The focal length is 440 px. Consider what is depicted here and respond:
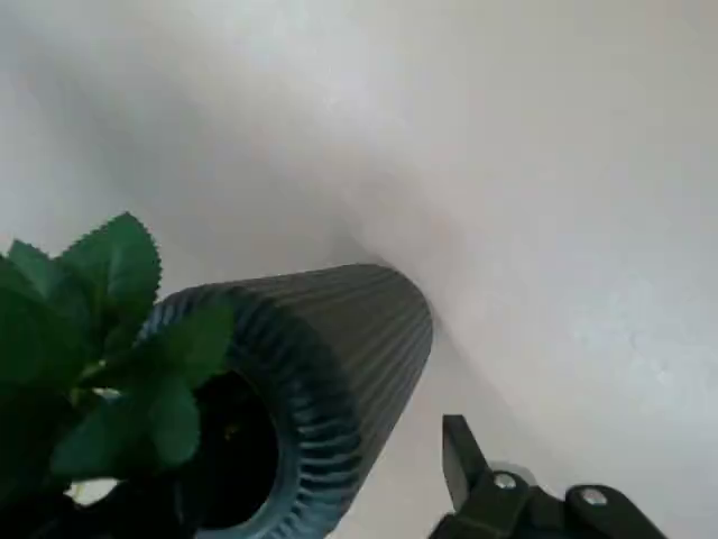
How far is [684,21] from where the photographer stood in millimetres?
257

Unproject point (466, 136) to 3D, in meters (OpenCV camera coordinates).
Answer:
(0.071, -0.091, 0.292)

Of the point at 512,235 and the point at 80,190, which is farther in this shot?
the point at 80,190

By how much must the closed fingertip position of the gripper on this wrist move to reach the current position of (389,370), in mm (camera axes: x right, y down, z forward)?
(22, -10, 41)

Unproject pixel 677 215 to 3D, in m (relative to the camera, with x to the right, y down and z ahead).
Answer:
(0.195, -0.035, 0.265)

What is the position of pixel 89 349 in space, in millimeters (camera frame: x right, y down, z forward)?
(-70, 20, 111)

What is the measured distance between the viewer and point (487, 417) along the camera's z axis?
30.1cm

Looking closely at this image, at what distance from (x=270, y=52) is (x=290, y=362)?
26.3 cm

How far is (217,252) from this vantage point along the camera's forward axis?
34.3cm

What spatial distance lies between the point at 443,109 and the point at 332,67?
8.7cm

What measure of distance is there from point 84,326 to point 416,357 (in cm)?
18.5

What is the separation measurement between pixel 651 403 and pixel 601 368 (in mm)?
36

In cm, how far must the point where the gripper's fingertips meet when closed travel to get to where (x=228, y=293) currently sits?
6.4

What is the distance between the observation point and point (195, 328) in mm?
123

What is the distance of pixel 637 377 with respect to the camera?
276mm

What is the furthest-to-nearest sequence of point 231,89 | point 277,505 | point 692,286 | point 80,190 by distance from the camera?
point 80,190 → point 231,89 → point 692,286 → point 277,505

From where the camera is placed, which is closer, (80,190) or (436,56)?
(436,56)

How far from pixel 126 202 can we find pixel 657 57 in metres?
0.396

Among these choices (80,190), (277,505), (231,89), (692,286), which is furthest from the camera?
(80,190)

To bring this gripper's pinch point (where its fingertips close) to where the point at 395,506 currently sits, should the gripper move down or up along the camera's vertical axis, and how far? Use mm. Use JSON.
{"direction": "down", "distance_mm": 120}

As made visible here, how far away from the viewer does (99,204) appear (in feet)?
1.206

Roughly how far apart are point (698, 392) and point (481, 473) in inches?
9.63

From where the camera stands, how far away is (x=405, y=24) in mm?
297

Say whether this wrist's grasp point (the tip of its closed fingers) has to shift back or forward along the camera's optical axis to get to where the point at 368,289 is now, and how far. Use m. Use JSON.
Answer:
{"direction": "forward", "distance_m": 0.081}

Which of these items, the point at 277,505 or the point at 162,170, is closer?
the point at 277,505

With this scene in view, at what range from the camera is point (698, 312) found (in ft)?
0.872

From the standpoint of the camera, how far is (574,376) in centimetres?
28.5
